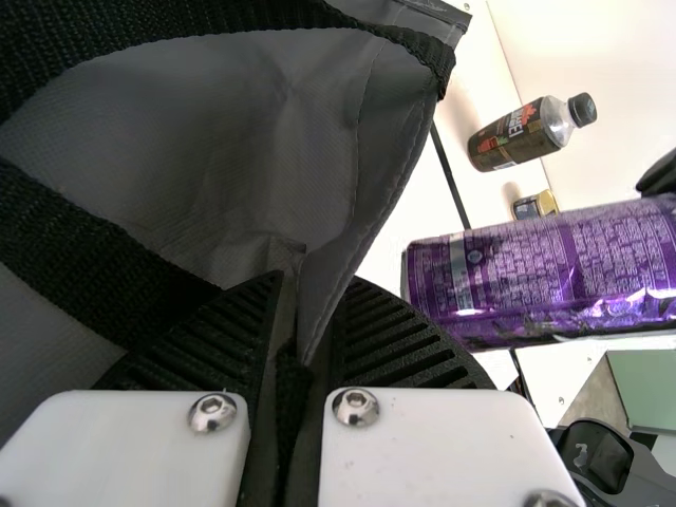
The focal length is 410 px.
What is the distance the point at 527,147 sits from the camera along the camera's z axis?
0.556m

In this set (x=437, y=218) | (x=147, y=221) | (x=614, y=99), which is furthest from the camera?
(x=614, y=99)

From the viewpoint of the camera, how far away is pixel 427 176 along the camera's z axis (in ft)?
1.768

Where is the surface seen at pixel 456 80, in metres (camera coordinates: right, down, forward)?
(0.184, -0.258, 0.636)

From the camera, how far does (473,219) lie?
58.9 cm

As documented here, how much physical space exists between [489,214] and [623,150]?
276mm

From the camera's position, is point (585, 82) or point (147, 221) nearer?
point (147, 221)

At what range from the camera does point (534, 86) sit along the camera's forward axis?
0.744 metres

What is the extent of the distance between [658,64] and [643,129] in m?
0.093

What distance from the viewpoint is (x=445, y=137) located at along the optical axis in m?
0.585

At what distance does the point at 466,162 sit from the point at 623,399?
2539 mm

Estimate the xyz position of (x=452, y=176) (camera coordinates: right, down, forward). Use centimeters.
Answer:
(16.1, -9.8, 57.8)

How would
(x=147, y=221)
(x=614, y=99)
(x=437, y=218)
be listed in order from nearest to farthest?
1. (x=147, y=221)
2. (x=437, y=218)
3. (x=614, y=99)

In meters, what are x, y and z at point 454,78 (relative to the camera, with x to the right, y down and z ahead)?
(0.180, -0.259, 0.632)

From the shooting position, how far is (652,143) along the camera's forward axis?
64.4 cm

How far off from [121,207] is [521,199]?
639 mm

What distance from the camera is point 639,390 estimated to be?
231.5cm

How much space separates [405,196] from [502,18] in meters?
0.489

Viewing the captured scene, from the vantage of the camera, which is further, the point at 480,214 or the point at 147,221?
the point at 480,214

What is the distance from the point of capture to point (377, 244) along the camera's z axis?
458mm

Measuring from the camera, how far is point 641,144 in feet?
2.149

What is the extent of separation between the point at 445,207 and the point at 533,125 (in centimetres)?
15.8
